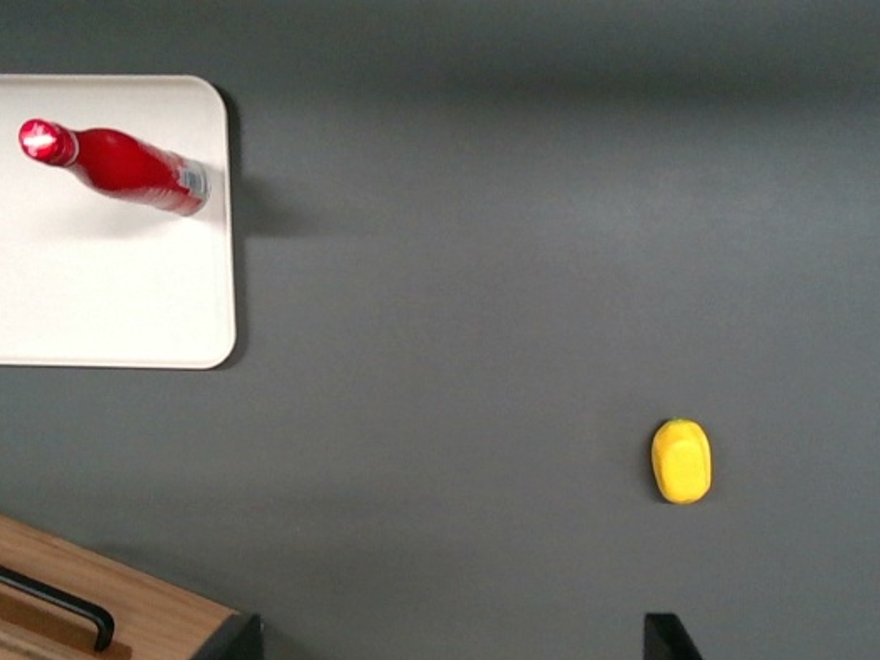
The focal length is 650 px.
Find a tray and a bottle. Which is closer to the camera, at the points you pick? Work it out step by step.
Tray: at (69, 276), depth ≈ 62.0 cm
Bottle: at (115, 163), depth ≈ 47.1 cm
Depths: 47.1 < 62.0
Answer: bottle
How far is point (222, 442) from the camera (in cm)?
64.0
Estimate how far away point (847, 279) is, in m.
0.595
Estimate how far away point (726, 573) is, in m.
0.643
